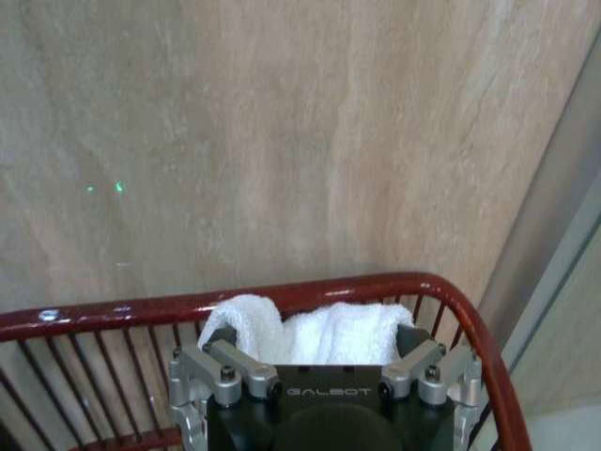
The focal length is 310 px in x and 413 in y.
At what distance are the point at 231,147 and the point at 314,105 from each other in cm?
6.1

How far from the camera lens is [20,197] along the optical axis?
204 millimetres

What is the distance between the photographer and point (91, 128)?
192mm

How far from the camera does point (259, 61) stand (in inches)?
7.46

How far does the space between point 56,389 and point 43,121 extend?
0.188 metres

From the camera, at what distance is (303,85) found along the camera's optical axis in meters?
0.200

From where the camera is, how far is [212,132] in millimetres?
206

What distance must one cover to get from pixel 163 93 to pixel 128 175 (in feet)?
0.173

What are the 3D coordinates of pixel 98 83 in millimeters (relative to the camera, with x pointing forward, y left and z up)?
(181, 124, 66)

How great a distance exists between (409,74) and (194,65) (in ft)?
0.459

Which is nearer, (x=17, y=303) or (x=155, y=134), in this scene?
(x=155, y=134)

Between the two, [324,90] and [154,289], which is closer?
[324,90]

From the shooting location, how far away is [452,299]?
24.8 centimetres

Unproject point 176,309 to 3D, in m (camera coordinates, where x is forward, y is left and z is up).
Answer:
(0.231, 0.098, -0.045)

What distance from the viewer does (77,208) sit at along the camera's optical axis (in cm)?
21.4

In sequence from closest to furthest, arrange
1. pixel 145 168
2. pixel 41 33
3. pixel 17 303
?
pixel 41 33 < pixel 145 168 < pixel 17 303

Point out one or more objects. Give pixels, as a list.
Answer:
- towel (324, 331)

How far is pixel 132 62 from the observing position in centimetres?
17.9
